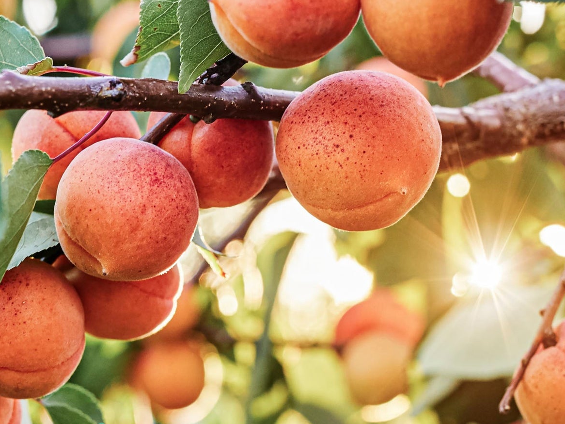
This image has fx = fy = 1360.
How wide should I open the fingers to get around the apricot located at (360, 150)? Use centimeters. My estimate is 4.7 cm.
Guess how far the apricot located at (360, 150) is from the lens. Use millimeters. It's roughly 386 mm from the lens.
